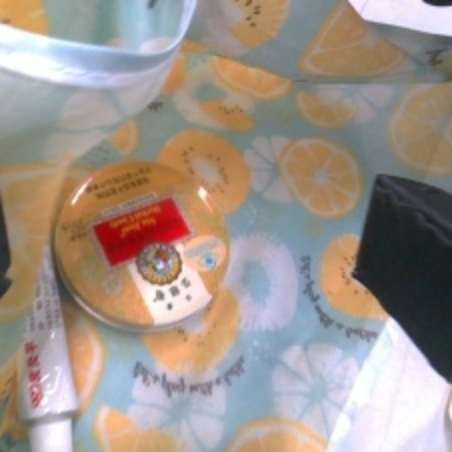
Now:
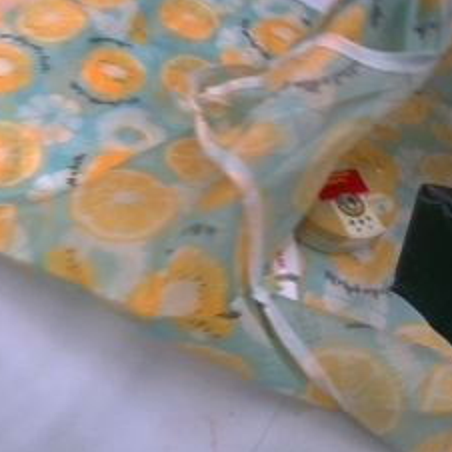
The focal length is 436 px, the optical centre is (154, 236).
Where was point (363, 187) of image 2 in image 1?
[180, 227]
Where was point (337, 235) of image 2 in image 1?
[134, 322]
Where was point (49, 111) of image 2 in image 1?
out of view
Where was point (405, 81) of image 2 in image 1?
[119, 120]
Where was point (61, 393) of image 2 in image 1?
out of view
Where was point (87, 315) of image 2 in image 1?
out of view
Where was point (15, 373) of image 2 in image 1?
out of view
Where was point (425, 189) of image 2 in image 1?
on the gripper
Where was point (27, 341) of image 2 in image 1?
out of view
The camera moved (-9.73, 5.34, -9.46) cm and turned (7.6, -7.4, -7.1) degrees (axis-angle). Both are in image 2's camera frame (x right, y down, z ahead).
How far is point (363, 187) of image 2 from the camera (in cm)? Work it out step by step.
Match in image 1: (180, 227)
Lens distortion: small
With the camera's turn undone = (180, 227) rotated by (-7.6, 7.4, 7.1) degrees = (235, 292)
Shift in x = 235 − 363 = -128 px
Pixels from centre = 235 − 154 = 81 px
Depth = (focal length × move right − pixels from centre × move ahead) / shift = (436 × (-9.73) − 81 × (-9.46)) / (-128) = (-4242.28 − (-766.26)) / (-128) = -3476.02 / (-128) = 27.2 cm
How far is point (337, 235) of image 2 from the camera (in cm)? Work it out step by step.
Match in image 1: (134, 322)
Lens distortion: small
With the camera's turn undone = (134, 322) rotated by (-7.6, 7.4, 7.1) degrees = (176, 384)
Shift in x = 176 − 337 = -161 px
Pixels from centre = 176 − 154 = 22 px
Depth = (focal length × move right − pixels from centre × move ahead) / shift = (436 × (-9.73) − 22 × (-9.46)) / (-161) = (-4242.28 − (-208.12)) / (-161) = -4034.16 / (-161) = 25.1 cm
